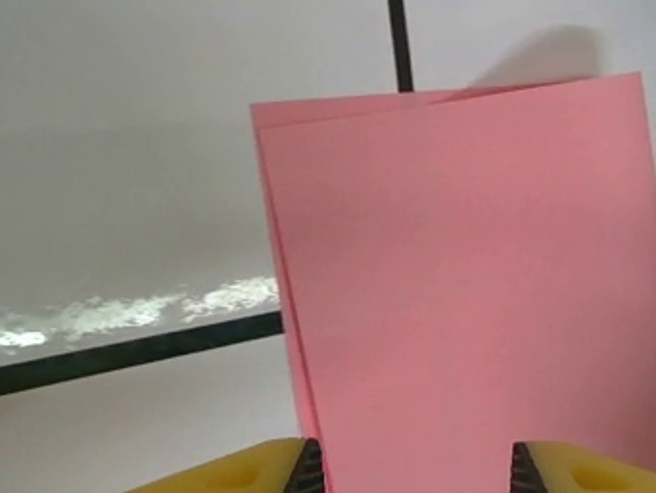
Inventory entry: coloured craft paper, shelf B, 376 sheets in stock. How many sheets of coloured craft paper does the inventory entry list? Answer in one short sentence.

The entry lists 376 sheets.

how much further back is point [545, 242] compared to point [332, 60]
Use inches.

Approximately 1.0 inches

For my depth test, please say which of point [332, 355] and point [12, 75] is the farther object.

Point [332, 355]

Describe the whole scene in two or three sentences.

Two pink sheets lie one on top of the other, slightly out of line, on a glossy pale surface crossed by dark lines. Light reflects off the surface on the left. Two yellow gripper fingers with dark tips reach in from the bottom edge.

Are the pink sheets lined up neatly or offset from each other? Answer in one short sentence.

They are slightly offset, so the edges of the lower one show.

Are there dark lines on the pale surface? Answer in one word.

Yes

